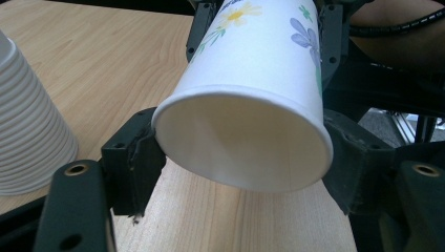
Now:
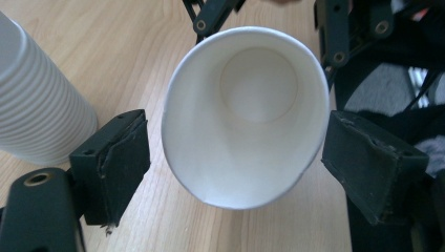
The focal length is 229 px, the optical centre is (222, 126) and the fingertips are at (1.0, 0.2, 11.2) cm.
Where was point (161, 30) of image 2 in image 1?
[155, 72]
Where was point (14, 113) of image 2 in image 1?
out of view
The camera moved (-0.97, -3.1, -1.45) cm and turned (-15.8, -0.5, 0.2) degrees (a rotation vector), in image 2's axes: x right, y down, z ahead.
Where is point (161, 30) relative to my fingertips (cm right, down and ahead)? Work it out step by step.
In image 1: (155, 72)
Lens distortion: small
Corrected for the turn = (155, 72) rotated by (15.8, 0.5, -0.2) degrees = (149, -1)
Disparity in y = -1 − 30 = -31 px
Pixels from centre = -1 − 126 = -127 px
Depth = (focal length × move down − pixels from centre × move ahead) / disparity = (229 × (-3.1) − (-127) × (-1.45)) / (-31) = (-709.9 − 184.15) / (-31) = -894.05 / (-31) = 28.8 cm
Right of the camera = (x − centre x) × depth / focal length = (161 − 222) × 28.8 / 229 = -7.7 cm
Down from the camera = (y − centre y) × depth / focal length = (30 − 126) × 28.8 / 229 = -12.1 cm
Offset = (right, down, depth) − fingertips = (-7.7, -12.1, 28.8) − (1.0, 0.2, 11.2) = (-8.7, -12.3, 17.6) cm
If I closed now, would that point be between the fingertips? no
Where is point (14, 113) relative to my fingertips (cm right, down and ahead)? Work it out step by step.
In image 1: out of view, so can't triangulate
Depth ≈ 14.4 cm
Right of the camera ≈ -13.3 cm
Down from the camera ≈ -0.8 cm
Offset = (right, down, depth) − fingertips = (-13.3, -0.8, 14.4) − (1.0, 0.2, 11.2) = (-14.3, -1.0, 3.2) cm
If I closed now, would that point be between the fingertips? no
